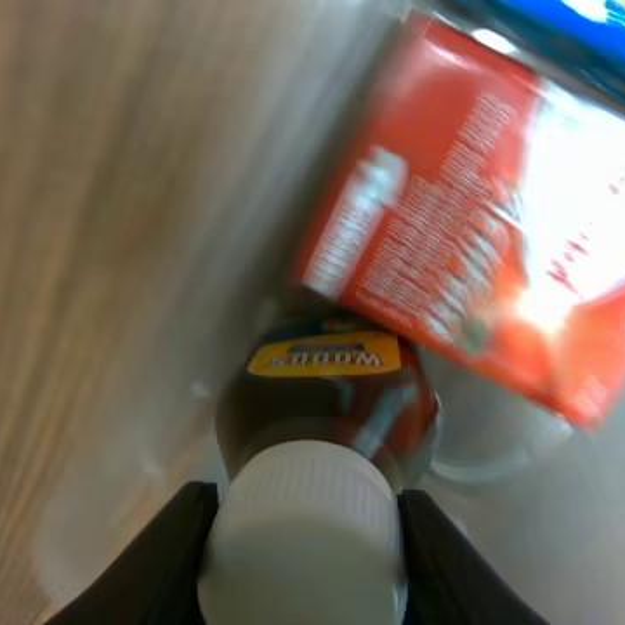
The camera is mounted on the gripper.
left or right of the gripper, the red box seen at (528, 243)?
right
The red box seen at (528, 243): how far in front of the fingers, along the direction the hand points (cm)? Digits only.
5.8
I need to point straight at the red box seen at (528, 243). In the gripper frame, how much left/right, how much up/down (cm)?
right 5.5, up 2.8
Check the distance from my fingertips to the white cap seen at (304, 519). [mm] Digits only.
22
